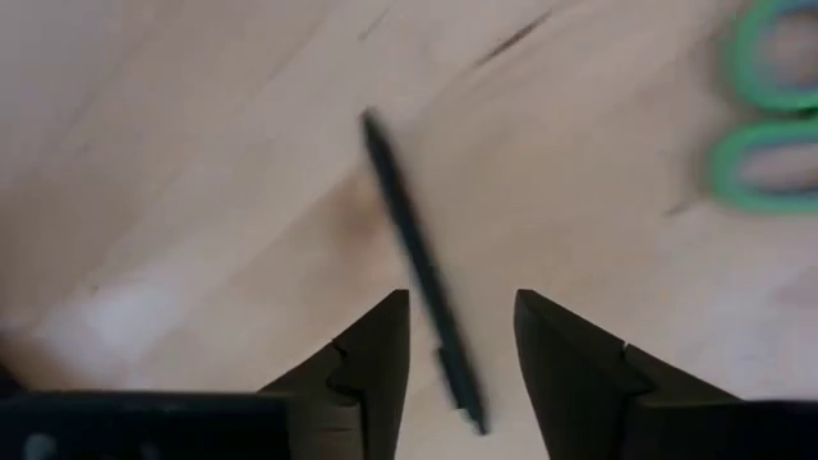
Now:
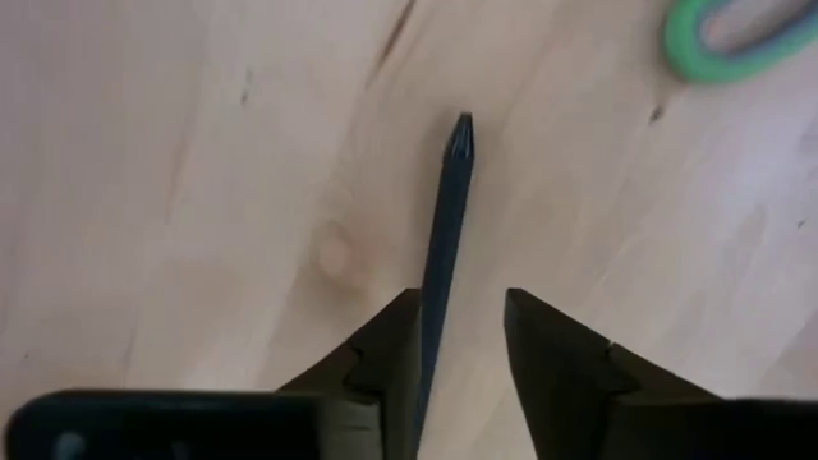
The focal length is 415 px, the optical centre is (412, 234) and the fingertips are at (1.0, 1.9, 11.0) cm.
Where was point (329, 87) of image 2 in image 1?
[432, 62]
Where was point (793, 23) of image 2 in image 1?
[813, 190]
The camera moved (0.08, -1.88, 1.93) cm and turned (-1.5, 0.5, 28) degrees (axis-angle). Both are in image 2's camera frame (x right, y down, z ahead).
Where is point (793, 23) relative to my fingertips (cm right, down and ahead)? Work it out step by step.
In image 1: (813, 190)
Lens distortion: small
Corrected for the turn = (813, 190) rotated by (1.5, -0.5, -28) degrees = (740, -3)
Disparity in x = 740 − 793 = -53 px
Pixels from centre = 740 − 412 = 328 px
Depth = (focal length × move right − pixels from centre × move ahead) ÷ disparity = (415 × 0.08 − 328 × 1.93) ÷ (-53) = (33.2 − 633.04) ÷ (-53) = -599.84 ÷ (-53) = 11.3 cm
Right of the camera = (x − centre x) × depth ÷ focal length = (793 − 412) × 11.3 ÷ 415 = 10.4 cm
Down from the camera = (y − centre y) × depth ÷ focal length = (23 − 234) × 11.3 ÷ 415 = -5.7 cm
From the fingertips = (right, down, depth) − fingertips = (10.4, -5.7, 11.3) − (1.0, 1.9, 11.0) = (9.4, -7.6, 0.3) cm
Between the fingers? no
